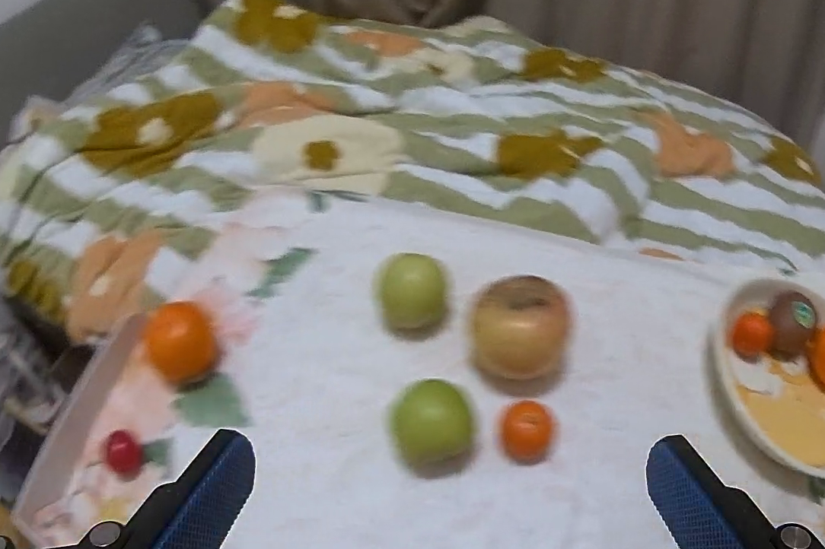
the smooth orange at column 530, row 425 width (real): 3.4 cm
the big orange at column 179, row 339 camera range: 29.0 cm
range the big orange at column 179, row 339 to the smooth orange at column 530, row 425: 24.5 cm
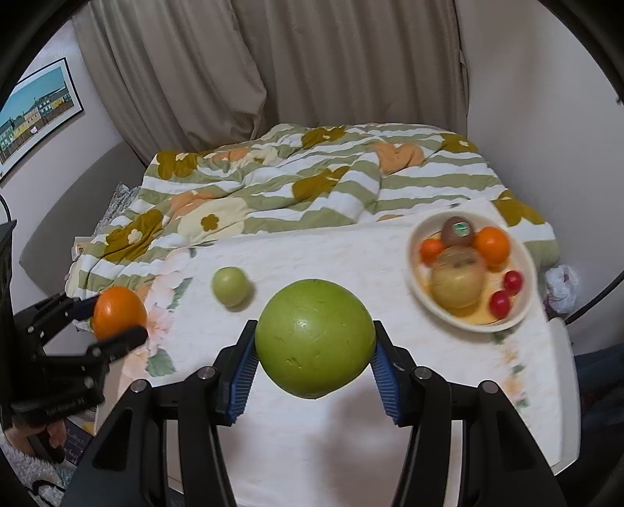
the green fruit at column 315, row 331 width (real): 4.9 cm
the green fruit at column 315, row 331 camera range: 8.4 cm
